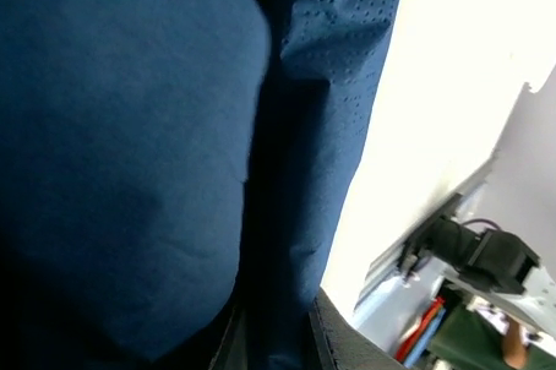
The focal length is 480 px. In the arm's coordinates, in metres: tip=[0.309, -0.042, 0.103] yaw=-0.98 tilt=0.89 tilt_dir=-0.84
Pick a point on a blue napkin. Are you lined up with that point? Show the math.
Blue napkin: at (311, 123)
Going straight down, the gripper lands at: (100, 179)
Error right in the picture ≈ -0.006 m (measured in the arm's xy plane; from this camera angle, the point appears right of the landing spot)
Error up in the picture ≈ 0.069 m
Picture right, in the arm's axes = (cos(yaw), sin(yaw)) = (cos(-0.98), sin(-0.98)) = (0.557, -0.830)
Picture up, in the arm's axes = (-sin(yaw), cos(yaw)) = (0.830, 0.557)
Move = error right × picture right + error up × picture up = -0.006 × (0.557, -0.830) + 0.069 × (0.830, 0.557) = (0.054, 0.043) m
Target = tip + move = (0.309, -0.042) + (0.054, 0.043) = (0.363, 0.001) m
Length of the move = √(0.054² + 0.043²) = 0.069 m
Lined up (within 0.02 m)? 0.069 ≥ 0.02, so no
